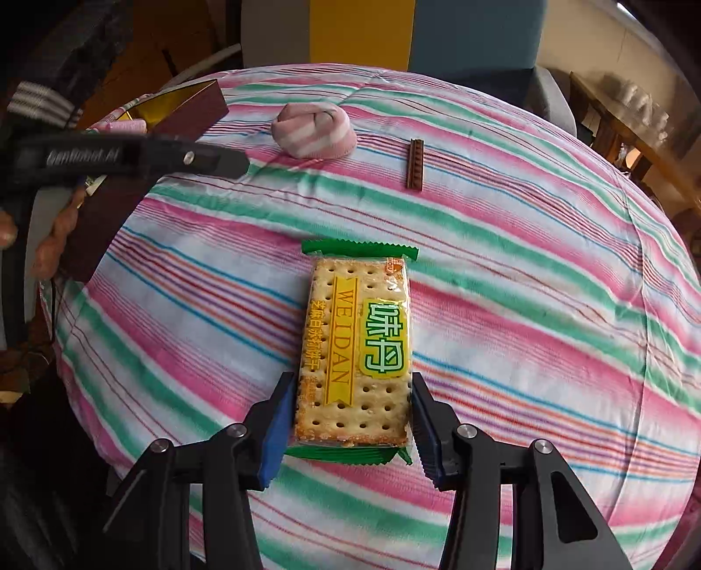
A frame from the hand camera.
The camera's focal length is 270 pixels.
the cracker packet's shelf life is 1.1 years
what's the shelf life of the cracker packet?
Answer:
the cracker packet's shelf life is 1.1 years.
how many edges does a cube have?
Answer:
a cube has 12 edges.
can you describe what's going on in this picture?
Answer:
a black two-jawed gripper is reaching over a table covered with a colourful cloth, with a packet of crackers between its jaws. a crumpled pink and white bundle and a small brown ridged item lie farther back, and a dark open box sits at the left near someone's hand holding another black device. there are chairs and a wooden table in the background.
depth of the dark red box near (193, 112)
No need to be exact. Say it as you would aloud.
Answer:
Twenty centimetres
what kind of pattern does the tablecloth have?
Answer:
multicoloured stripes
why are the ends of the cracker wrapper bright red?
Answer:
they're actually green
